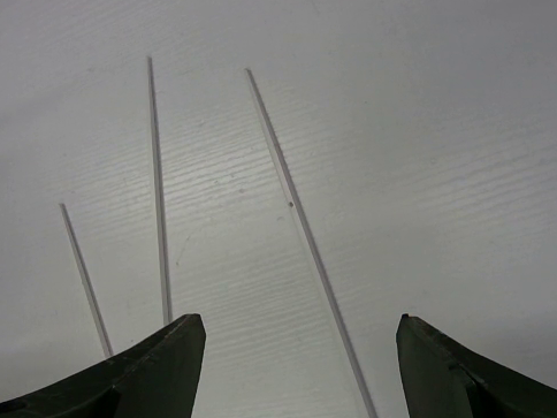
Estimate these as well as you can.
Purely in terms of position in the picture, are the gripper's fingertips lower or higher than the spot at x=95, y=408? higher
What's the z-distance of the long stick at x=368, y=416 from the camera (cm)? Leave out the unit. 26.7
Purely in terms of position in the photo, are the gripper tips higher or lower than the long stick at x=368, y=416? higher
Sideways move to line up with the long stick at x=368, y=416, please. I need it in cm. right by 4.2
